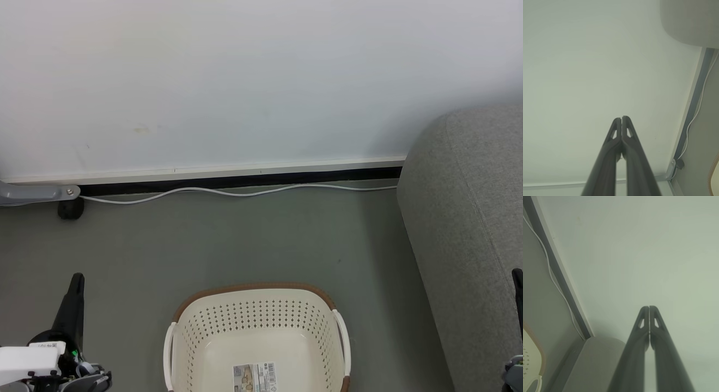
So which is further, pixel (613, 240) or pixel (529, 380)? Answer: Comparing pixel (613, 240) with pixel (529, 380), the object at greater depth is pixel (613, 240).
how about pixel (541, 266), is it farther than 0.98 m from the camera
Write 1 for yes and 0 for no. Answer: 0
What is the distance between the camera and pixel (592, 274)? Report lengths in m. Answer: Measured from the camera, pixel (592, 274) is 0.724 m away.
